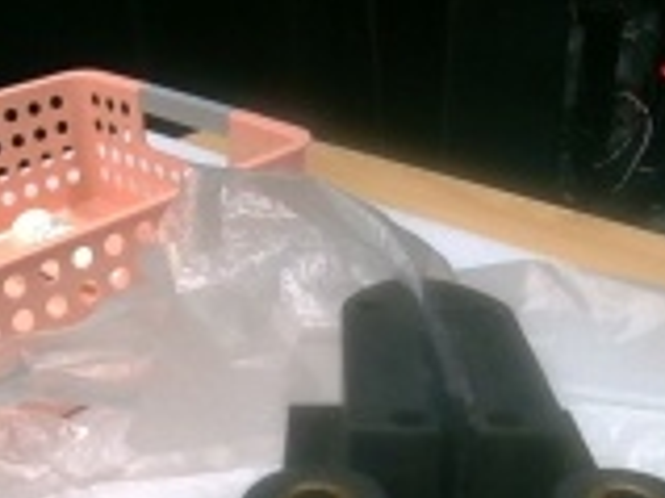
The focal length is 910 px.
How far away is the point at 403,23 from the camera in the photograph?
1.738 metres

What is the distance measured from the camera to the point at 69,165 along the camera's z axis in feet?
1.894

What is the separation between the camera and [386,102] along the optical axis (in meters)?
1.757

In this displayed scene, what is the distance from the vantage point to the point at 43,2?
1.191m

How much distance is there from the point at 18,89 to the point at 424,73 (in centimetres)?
134.4

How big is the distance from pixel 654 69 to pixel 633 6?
14.8cm

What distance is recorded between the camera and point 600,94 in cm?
202.4

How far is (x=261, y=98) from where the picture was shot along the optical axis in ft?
4.979

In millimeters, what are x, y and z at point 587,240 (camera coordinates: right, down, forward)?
(152, -4, 541)

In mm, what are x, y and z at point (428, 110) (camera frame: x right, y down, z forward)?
(194, -273, 1858)

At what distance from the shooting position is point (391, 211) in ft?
1.935

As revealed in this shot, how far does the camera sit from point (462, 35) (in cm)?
184.0

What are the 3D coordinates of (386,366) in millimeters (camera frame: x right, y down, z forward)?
(5, 12, 91)

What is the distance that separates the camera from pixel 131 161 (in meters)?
0.552
